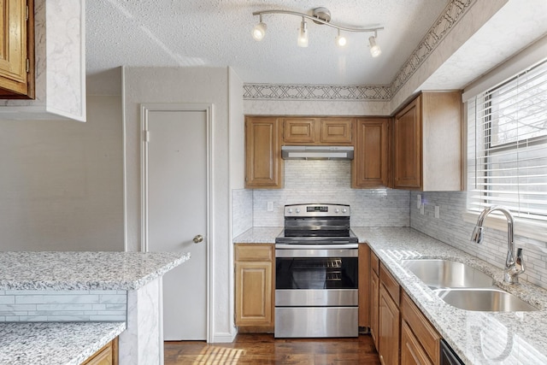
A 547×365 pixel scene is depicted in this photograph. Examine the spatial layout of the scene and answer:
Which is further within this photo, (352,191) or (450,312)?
(352,191)

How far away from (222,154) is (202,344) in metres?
1.68

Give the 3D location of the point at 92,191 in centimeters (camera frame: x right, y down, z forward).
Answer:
(-200, 9, 315)

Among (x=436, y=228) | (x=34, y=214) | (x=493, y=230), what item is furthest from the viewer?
(x=34, y=214)

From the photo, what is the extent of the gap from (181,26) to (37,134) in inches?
95.6

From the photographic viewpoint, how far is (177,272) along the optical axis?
251 centimetres

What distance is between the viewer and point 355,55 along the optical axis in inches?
88.4

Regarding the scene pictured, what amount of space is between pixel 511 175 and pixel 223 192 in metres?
2.05

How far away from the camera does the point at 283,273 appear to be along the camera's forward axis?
2.61m

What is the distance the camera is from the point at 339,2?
5.23 ft

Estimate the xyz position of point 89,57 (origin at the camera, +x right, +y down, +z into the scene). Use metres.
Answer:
(-1.51, -1.02, 2.33)

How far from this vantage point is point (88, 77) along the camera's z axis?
274cm

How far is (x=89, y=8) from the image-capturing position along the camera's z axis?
1.70m

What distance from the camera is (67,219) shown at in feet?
10.3

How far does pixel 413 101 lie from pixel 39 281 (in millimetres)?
2653

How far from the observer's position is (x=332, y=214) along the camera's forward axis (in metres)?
3.25

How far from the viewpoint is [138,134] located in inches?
99.8

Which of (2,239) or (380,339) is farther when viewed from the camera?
(2,239)

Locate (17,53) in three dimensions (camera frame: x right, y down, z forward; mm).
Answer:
(-978, -493, 1088)

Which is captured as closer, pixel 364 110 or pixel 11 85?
pixel 11 85

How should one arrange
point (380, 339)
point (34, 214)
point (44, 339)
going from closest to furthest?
1. point (44, 339)
2. point (380, 339)
3. point (34, 214)

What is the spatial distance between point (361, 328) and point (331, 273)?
0.62 metres

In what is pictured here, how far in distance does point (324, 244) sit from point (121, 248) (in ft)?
7.27
